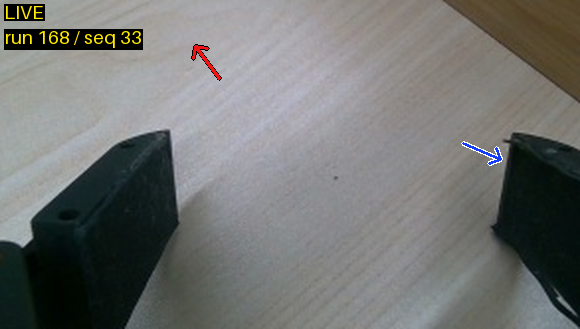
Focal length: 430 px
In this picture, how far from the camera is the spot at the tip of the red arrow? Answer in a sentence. Its depth is about 132 mm.
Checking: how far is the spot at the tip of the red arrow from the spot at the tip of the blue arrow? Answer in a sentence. I'd say 95 mm.
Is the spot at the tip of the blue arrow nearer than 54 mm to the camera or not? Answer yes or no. No.
